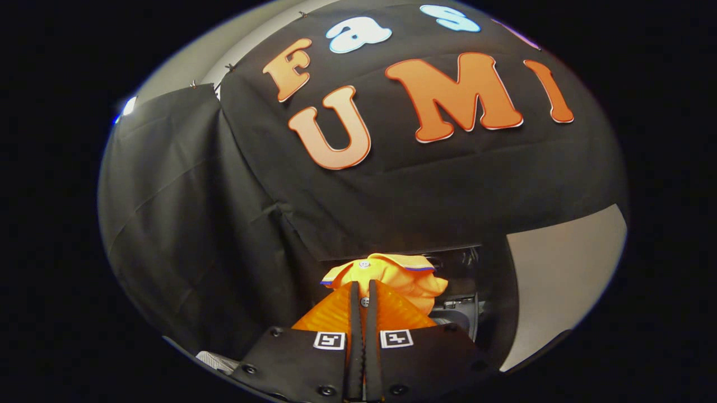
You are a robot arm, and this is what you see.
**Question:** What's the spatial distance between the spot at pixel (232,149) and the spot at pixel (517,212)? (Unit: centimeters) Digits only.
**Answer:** 123.1

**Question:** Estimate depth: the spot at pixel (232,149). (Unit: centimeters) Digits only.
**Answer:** 63.2

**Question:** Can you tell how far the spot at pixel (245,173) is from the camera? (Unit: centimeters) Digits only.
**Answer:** 66.6

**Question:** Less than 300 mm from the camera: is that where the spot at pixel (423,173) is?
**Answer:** no

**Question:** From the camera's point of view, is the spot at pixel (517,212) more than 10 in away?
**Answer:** yes

